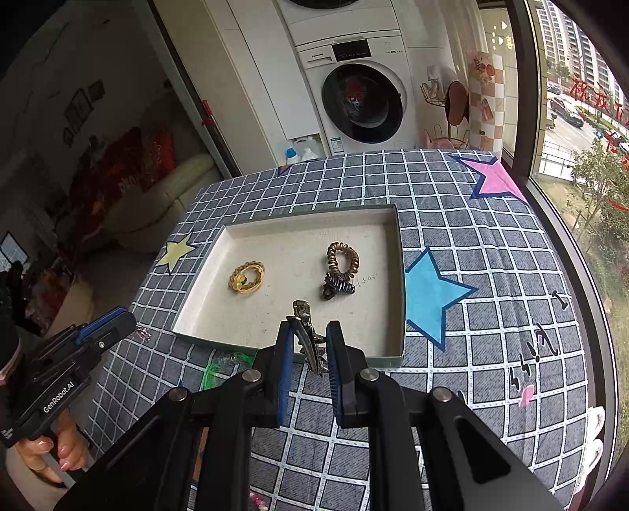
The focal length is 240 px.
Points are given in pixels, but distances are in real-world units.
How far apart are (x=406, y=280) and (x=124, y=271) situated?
2.14 meters

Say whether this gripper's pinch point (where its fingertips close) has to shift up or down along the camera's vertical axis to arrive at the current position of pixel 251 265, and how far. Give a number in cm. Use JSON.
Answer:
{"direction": "up", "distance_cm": 4.1}

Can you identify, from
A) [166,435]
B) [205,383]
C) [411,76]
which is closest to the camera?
[166,435]

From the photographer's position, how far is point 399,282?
0.26 meters

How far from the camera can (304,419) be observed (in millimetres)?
206

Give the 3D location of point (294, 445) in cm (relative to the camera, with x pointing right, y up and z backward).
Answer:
(-1.4, -17.4, -19.0)

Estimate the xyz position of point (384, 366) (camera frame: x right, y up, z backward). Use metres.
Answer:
(0.073, -0.094, -0.211)

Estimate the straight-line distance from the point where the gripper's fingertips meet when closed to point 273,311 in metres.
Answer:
0.17

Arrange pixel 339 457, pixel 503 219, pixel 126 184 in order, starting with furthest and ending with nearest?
pixel 126 184, pixel 503 219, pixel 339 457

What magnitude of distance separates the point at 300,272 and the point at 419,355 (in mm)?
183

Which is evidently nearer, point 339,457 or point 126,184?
point 339,457

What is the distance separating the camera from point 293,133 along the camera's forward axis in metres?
1.42

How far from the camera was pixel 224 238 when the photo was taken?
16.05 inches

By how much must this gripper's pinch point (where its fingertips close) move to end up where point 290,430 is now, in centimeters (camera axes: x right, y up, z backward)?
(-1.9, -12.5, -7.3)

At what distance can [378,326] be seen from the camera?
0.798 ft

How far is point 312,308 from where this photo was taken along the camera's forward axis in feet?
0.93

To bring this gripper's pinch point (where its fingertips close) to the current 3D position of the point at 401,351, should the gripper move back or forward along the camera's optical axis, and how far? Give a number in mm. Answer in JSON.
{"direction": "forward", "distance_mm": 62}

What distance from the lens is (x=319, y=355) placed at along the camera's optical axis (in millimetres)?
121

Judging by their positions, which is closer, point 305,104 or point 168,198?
point 168,198

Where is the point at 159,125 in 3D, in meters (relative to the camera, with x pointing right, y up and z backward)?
(-1.167, 1.121, -1.385)

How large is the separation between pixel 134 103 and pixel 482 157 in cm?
271.4

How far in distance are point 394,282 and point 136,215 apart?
1.53 metres

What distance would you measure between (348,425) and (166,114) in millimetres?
2101

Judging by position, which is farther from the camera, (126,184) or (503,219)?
(126,184)

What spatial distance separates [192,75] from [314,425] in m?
1.46

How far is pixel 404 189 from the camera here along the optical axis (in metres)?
0.38

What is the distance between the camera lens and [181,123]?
4.224ft
